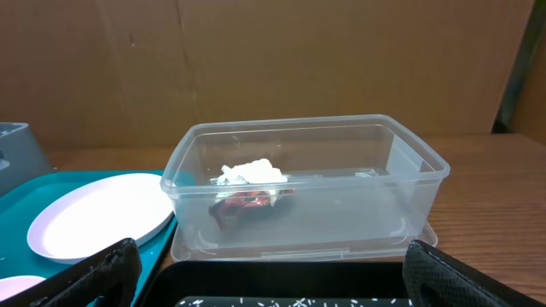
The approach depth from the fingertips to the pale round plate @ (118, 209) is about 26 centimeters.
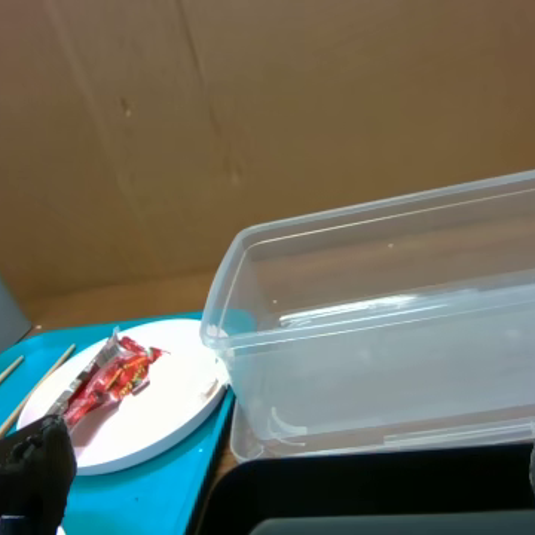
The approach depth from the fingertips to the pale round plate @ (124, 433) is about 22 centimeters.
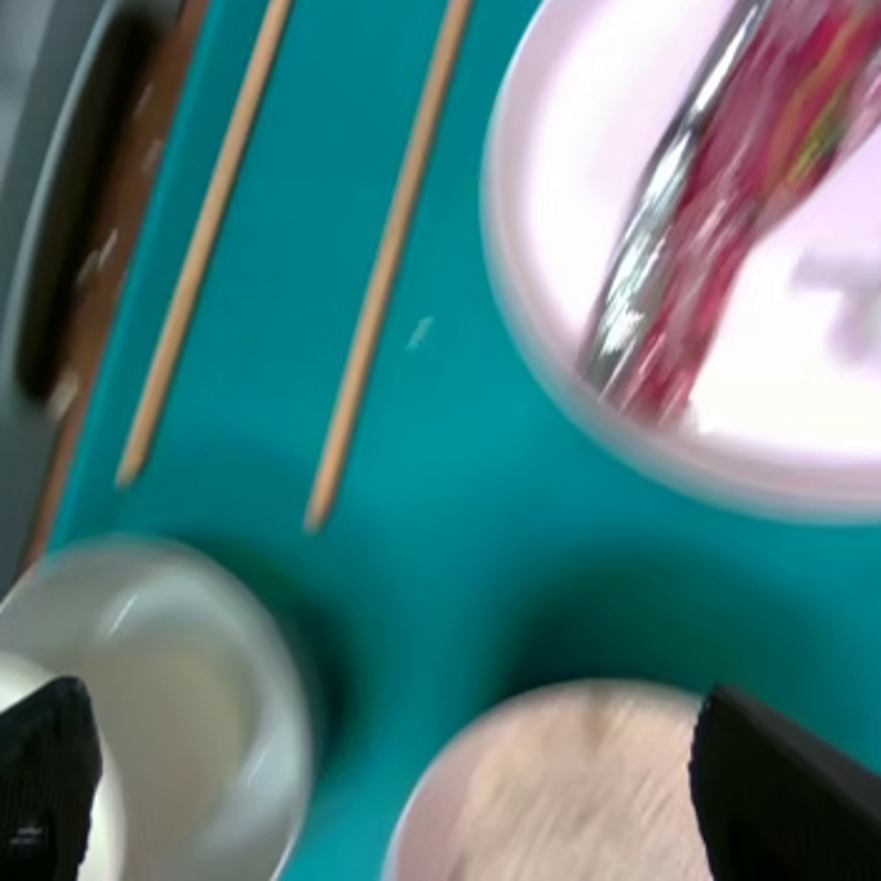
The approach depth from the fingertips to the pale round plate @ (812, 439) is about 13 centimeters.
